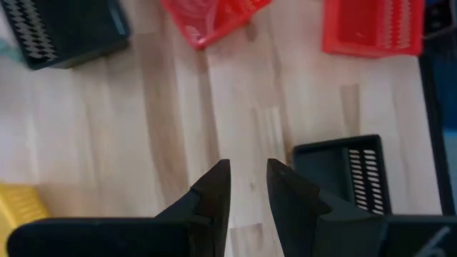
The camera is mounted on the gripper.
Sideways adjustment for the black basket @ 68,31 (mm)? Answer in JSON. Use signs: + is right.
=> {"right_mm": -215}
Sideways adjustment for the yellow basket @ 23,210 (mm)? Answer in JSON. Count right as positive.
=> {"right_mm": -225}
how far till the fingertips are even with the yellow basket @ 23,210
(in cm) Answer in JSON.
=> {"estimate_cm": 9.7}
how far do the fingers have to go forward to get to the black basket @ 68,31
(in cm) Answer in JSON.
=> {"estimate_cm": 21.7}
